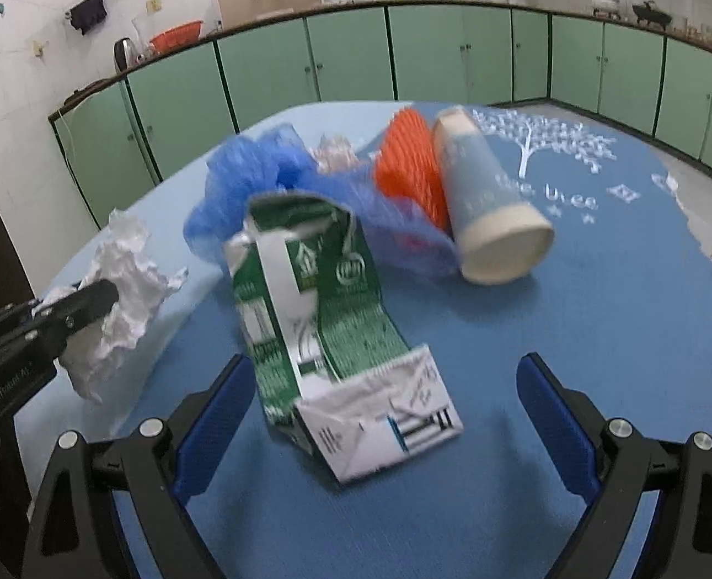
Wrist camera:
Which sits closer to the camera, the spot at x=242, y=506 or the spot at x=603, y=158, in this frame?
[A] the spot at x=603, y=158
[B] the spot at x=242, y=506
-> B
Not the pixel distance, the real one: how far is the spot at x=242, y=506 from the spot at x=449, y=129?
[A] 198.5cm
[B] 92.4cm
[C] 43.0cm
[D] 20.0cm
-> D
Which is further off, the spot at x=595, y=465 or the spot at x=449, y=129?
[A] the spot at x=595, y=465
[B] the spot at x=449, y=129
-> B
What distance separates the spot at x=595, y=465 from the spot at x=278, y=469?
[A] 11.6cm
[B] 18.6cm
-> A
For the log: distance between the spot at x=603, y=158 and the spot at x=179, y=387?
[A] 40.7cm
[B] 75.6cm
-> A
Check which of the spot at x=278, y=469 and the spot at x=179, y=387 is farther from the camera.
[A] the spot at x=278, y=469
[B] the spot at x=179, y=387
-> B
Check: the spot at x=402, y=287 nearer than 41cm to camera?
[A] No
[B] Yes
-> B
